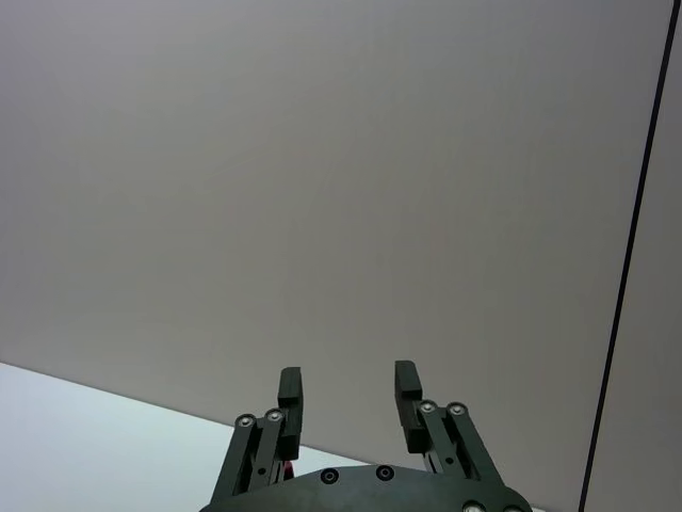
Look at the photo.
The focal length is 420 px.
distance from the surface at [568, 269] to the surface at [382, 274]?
Roughly 165 mm.
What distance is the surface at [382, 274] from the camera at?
Roughly 417 mm from the viewpoint.
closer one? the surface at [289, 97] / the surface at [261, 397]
I'd say the surface at [289, 97].
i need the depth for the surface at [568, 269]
356 mm from the camera.
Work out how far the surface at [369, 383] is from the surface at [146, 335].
Around 305 mm, point to point.
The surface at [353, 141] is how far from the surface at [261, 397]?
I'd say 315 mm.
